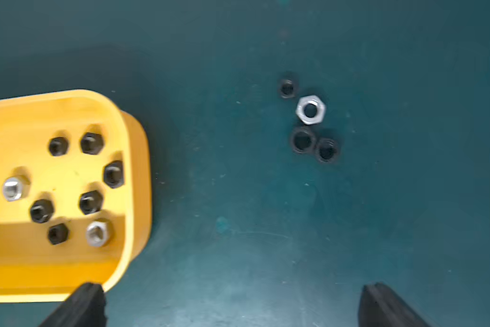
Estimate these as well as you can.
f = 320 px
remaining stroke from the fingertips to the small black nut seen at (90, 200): 20 cm
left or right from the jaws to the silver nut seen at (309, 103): right
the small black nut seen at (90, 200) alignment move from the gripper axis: left by 14 cm / down by 13 cm
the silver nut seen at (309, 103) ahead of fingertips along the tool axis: 22 cm
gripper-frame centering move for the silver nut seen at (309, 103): right by 8 cm / down by 3 cm
